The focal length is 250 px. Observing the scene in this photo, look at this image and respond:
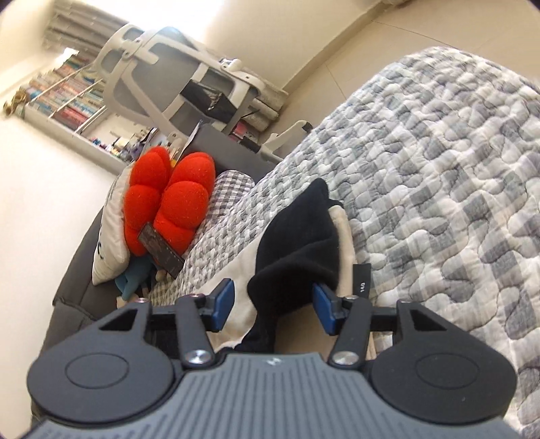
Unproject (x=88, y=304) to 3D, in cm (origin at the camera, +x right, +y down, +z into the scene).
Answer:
(-75.5, 33.1, 79.3)

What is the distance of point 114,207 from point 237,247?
0.576 meters

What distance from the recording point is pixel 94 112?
1.357 meters

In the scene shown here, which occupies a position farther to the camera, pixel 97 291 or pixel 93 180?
pixel 93 180

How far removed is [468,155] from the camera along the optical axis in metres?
0.133

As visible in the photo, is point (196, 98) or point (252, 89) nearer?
point (196, 98)

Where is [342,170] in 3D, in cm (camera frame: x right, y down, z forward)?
(7.4, -5.6, 25.2)

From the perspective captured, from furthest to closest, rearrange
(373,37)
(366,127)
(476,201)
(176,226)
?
(373,37), (176,226), (366,127), (476,201)

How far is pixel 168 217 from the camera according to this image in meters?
0.629

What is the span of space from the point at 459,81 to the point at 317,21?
205.4cm

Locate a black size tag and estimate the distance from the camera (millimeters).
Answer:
(361, 277), 157 millimeters

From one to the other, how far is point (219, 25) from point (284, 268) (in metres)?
2.283

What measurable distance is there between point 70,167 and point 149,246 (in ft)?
3.905

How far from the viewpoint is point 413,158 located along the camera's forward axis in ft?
0.585

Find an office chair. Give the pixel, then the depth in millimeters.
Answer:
(176,77), 916 millimeters

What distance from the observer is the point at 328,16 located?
4.852 feet

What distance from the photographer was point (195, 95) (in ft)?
3.136

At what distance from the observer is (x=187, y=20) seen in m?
1.550

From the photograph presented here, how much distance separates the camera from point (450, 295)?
0.370 ft
